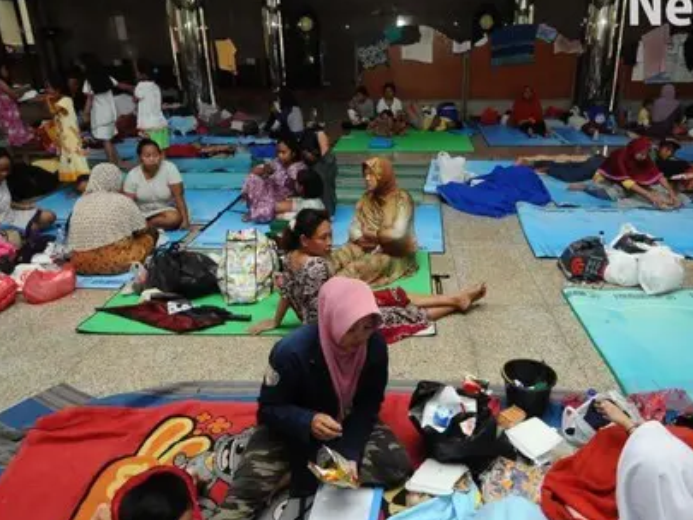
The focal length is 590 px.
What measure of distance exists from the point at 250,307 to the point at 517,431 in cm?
238

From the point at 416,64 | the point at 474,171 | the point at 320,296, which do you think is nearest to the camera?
the point at 320,296

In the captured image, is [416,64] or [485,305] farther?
[416,64]

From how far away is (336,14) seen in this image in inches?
597

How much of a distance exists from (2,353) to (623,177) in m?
6.51

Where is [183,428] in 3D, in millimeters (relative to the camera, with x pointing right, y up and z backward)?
(-867, -906, -3272)

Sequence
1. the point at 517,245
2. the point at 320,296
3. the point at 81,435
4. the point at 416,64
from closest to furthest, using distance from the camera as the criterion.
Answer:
the point at 320,296
the point at 81,435
the point at 517,245
the point at 416,64

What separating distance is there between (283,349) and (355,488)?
73cm

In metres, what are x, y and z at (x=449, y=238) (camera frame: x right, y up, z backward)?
(1.06, 0.22, -5.96)

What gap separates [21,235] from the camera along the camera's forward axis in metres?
5.78

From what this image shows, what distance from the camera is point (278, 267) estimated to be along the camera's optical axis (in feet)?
15.9

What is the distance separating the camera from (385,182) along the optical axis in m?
4.97

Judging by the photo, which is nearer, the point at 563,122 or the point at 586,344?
the point at 586,344

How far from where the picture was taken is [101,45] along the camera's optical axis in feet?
51.1

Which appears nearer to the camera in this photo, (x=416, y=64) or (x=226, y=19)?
(x=416, y=64)

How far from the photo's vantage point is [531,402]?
3.16 meters

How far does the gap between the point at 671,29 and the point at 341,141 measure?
6.91m

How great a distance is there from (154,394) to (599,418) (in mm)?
2522

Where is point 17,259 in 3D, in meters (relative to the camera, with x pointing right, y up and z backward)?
(-2.87, 0.01, -5.42)

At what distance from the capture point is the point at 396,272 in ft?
16.3

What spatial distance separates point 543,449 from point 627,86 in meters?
12.4

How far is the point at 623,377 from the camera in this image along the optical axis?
3.54m

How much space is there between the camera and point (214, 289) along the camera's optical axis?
4896 millimetres
